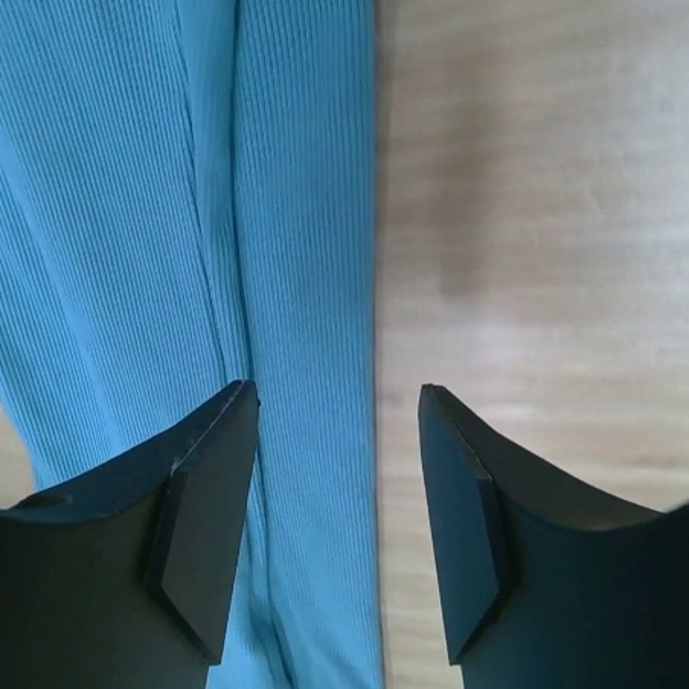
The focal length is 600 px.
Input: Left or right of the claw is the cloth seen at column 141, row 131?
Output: Left.
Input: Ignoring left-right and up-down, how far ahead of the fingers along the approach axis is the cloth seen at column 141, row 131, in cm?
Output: Roughly 6.7 cm.
